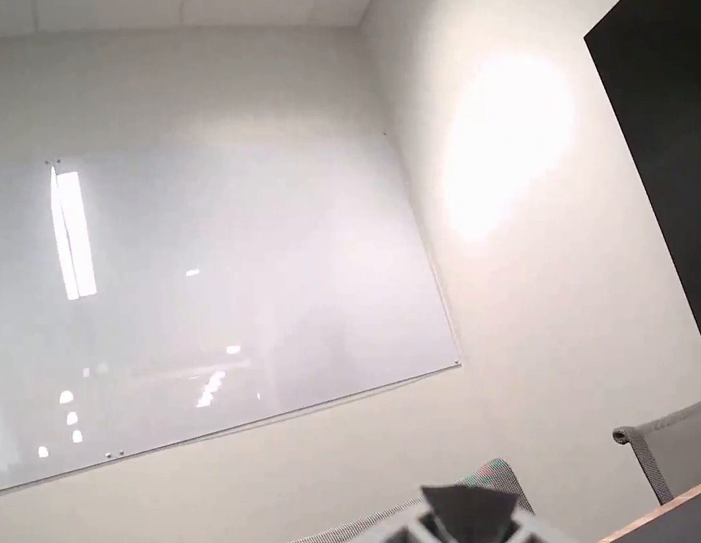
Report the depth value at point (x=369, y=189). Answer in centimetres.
305.8cm, roughly.

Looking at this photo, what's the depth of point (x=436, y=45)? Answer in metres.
Point (x=436, y=45) sits about 2.684m away.

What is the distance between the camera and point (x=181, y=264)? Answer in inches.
Its depth is about 105.0in.

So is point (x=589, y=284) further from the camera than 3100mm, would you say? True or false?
false

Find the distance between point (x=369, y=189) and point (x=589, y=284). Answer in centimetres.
My estimate is 131.4cm.

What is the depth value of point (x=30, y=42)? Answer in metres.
Its depth is about 2.805m.

